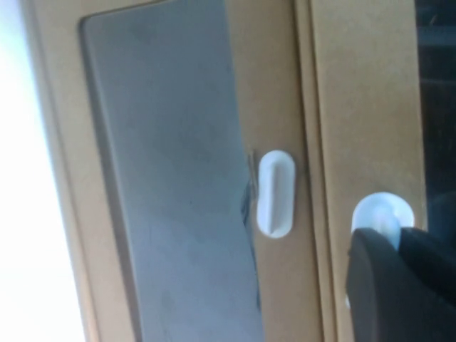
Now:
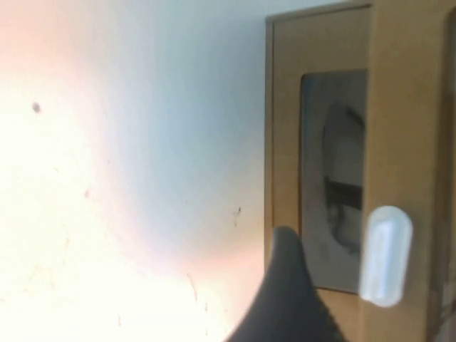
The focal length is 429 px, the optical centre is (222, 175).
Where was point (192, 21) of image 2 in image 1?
out of view
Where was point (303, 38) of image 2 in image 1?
out of view
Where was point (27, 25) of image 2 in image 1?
out of view
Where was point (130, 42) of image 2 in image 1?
out of view
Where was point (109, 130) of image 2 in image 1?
out of view
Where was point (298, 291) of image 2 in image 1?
on the gripper
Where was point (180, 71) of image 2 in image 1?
out of view
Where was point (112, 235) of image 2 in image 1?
out of view
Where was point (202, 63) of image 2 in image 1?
out of view
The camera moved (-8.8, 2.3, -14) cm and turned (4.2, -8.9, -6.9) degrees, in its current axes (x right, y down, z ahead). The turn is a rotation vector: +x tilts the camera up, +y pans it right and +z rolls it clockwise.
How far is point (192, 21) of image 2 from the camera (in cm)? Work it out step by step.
In image 1: out of view, so can't triangulate
Estimated depth ≈ 28.7 cm
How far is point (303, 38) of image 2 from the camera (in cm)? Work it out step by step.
In image 1: out of view, so can't triangulate
Estimated depth ≈ 36.8 cm
